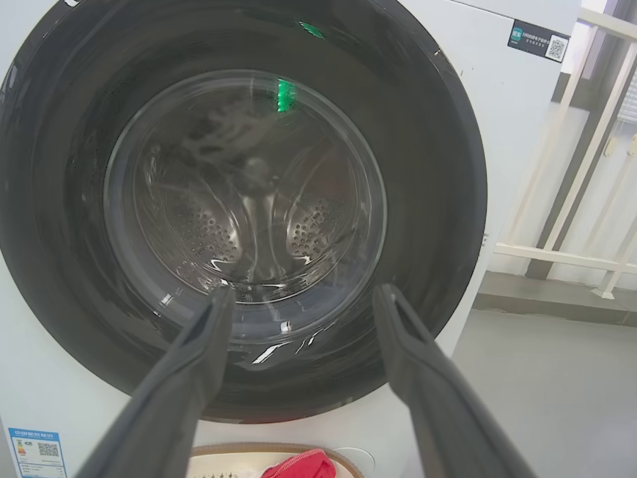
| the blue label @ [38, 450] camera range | 18 inches. |
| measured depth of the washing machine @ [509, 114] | 15 inches. |
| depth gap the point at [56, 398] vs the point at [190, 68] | 5 inches. |
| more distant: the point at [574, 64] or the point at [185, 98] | The point at [574, 64]. |
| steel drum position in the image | [243, 224] |
